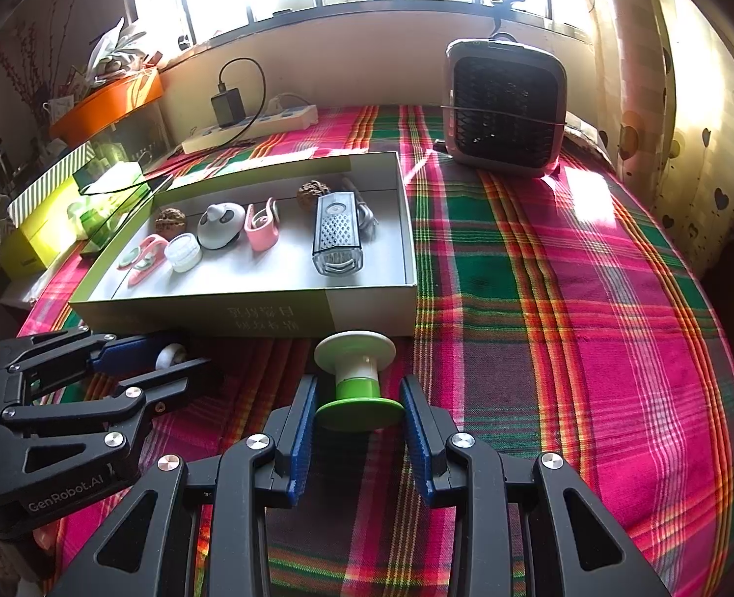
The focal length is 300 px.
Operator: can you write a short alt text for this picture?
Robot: a black gripper holds a green and white spool-shaped object in front of an open box of small items on a colourful table.
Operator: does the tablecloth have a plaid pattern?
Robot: yes, it's plaid
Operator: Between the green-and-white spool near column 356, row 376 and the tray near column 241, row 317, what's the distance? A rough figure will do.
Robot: ~67 mm
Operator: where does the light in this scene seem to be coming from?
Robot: bright daylight is coming in through the window at the back.
